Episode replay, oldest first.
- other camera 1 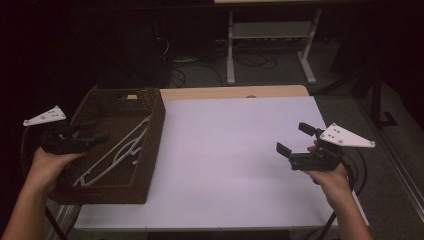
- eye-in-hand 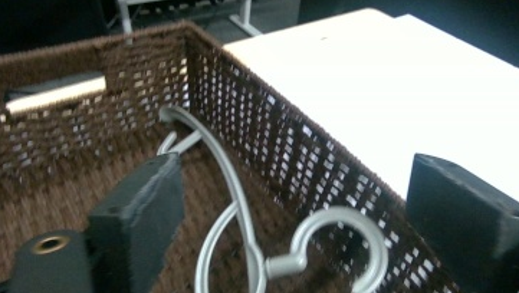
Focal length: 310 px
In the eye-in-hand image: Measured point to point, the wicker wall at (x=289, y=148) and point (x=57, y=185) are two hundred twenty-two millimetres apart.
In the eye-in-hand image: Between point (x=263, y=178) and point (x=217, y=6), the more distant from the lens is point (x=217, y=6).
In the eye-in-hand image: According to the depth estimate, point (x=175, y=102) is three hundred sixty-eight millimetres from the camera.
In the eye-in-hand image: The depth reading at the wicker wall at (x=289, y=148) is two hundred sixty-one millimetres.
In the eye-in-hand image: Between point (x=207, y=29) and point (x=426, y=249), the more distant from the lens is point (x=207, y=29).
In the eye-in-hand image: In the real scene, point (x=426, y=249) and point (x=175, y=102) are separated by two hundred ninety-three millimetres, point to point.
